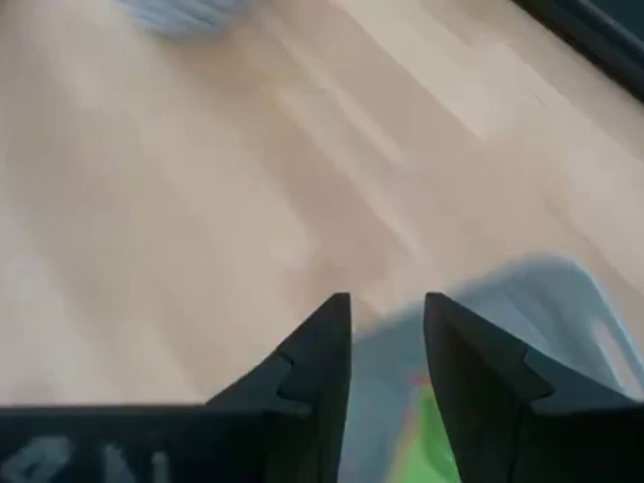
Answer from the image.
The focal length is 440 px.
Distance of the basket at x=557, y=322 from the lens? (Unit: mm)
267mm
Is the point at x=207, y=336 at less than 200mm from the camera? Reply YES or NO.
NO
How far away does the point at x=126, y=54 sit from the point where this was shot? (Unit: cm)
41.3cm
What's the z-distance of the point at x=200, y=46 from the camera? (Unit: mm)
394mm
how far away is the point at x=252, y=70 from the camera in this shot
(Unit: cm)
37.4cm
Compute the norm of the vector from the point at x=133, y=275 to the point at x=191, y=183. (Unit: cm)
8.7cm
